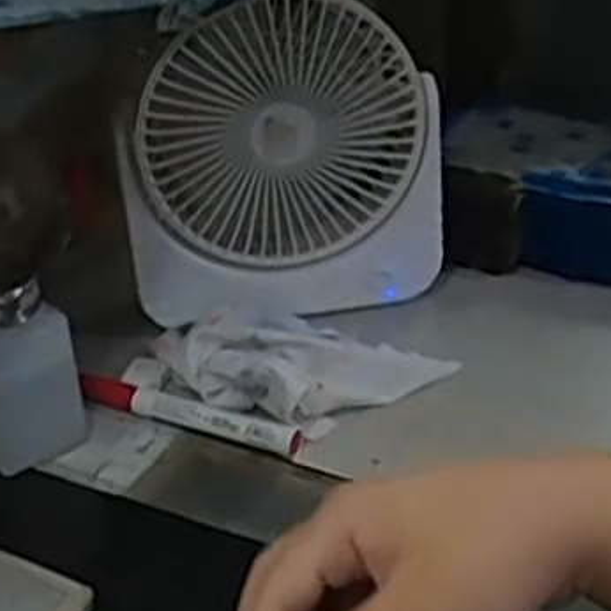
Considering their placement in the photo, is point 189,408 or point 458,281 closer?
point 189,408

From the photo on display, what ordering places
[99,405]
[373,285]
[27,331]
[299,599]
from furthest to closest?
[373,285], [99,405], [27,331], [299,599]

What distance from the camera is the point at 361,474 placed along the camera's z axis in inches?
22.74

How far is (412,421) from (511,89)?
0.331m

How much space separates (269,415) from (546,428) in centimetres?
15.0

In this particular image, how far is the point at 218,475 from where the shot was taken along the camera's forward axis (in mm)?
567

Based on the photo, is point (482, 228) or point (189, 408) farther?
point (482, 228)

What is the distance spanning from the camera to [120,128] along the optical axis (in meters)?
0.631

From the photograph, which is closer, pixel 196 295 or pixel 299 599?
pixel 299 599

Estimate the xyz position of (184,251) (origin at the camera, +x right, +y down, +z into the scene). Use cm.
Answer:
(-7.4, -3.3, 66.8)

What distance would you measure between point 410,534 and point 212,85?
321 millimetres

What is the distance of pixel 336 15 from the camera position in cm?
61.6

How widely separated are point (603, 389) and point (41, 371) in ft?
1.021

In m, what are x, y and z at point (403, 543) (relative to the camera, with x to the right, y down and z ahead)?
(0.034, 0.082, 0.384)

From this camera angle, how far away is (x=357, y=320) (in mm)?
693

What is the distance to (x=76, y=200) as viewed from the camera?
81.5 centimetres

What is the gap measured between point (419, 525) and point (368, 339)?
0.288 m

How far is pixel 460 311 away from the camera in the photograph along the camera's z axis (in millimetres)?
708

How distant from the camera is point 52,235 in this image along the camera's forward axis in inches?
31.03

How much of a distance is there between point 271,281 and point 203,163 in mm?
89

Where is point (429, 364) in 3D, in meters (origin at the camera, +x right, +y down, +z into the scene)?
(0.072, 0.034, 0.646)

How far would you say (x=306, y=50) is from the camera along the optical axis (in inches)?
24.41

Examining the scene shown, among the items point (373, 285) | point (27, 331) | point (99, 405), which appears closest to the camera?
point (27, 331)
